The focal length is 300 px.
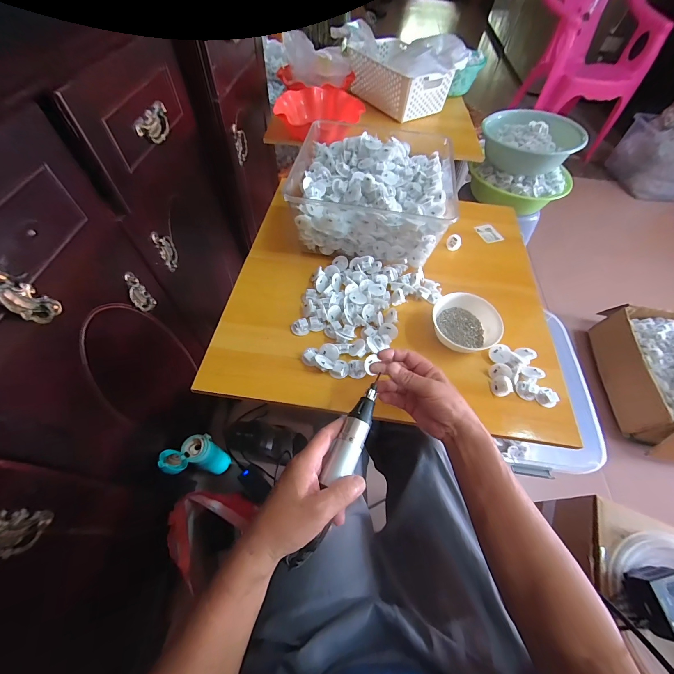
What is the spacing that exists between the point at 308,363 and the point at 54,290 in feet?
1.094

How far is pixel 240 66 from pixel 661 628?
1257 millimetres

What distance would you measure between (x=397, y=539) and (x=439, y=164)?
69.8 cm

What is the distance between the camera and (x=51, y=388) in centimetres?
37.7

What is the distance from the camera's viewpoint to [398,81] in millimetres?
791

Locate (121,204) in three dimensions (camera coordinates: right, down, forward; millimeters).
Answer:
(-323, -199, 453)

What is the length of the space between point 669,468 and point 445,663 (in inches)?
38.31

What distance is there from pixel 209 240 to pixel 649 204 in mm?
1874

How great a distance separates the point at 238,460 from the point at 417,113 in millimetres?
1108

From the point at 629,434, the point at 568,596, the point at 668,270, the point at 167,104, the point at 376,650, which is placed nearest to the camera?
the point at 568,596

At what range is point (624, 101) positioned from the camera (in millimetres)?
1470

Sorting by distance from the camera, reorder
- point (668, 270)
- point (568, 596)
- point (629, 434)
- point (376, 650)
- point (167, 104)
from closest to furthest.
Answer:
point (568, 596) < point (376, 650) < point (167, 104) < point (629, 434) < point (668, 270)

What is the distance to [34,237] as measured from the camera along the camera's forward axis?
1.082ft

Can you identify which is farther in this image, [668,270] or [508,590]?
[668,270]

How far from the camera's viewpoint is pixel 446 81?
2.701 ft

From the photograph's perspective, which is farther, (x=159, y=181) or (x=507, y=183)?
(x=507, y=183)

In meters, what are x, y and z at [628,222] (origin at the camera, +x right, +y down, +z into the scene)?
(1.407, -0.554, 1.461)

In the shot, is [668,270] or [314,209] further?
[668,270]

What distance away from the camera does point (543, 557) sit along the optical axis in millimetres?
306

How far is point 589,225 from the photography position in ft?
5.258

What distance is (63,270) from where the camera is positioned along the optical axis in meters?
0.369

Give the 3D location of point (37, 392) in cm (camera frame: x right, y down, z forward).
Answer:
(-35.7, 6.6, 36.0)

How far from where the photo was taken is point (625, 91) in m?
1.421
